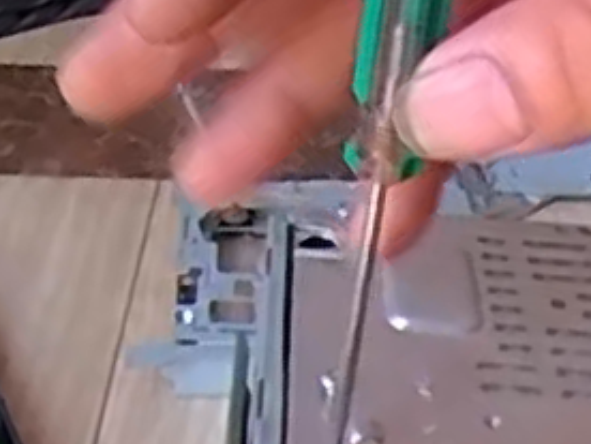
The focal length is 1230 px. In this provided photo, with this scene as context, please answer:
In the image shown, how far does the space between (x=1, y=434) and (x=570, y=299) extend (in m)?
0.24

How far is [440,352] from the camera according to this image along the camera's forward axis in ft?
0.94

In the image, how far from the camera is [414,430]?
262 millimetres

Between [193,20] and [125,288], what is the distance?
1.299ft

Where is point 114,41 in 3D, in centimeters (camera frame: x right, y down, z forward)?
(-3.0, -3.0, 20.0)

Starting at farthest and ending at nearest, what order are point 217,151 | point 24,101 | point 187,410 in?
point 24,101, point 187,410, point 217,151

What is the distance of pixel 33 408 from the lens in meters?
0.49

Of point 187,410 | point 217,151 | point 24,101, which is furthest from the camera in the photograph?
point 24,101

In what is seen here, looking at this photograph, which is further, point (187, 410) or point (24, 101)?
point (24, 101)

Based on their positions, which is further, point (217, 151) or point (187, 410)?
point (187, 410)

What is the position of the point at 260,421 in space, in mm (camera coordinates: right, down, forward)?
(-8, 42, 259)

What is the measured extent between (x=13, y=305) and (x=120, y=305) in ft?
0.16

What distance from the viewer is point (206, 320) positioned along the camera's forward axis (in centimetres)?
50.8

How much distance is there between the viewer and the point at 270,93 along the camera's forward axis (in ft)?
0.72

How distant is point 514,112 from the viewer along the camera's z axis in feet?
0.64

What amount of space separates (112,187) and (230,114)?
0.44 m

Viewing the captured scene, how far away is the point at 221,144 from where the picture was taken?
219 millimetres

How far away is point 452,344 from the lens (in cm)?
29.1

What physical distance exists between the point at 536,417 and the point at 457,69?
0.342 feet

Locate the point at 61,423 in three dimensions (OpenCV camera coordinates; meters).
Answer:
(-0.094, 0.081, 0.483)

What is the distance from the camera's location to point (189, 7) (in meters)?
0.18

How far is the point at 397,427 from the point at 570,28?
0.345 feet
